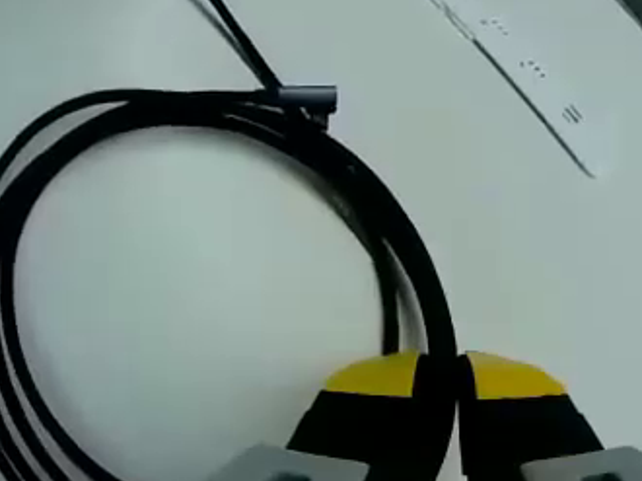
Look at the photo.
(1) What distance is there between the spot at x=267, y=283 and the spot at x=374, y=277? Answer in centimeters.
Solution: 3.9 cm or so.
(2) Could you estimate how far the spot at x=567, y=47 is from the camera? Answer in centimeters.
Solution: The depth is 30.6 cm.
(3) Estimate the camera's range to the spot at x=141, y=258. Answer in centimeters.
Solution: I'd estimate 12.3 cm.
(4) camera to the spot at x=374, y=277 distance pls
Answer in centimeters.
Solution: The camera is 14.6 cm from the spot at x=374, y=277.
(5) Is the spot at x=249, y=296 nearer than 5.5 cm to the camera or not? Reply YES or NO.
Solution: NO
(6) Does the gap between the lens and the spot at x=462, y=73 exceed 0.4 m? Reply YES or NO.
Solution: NO
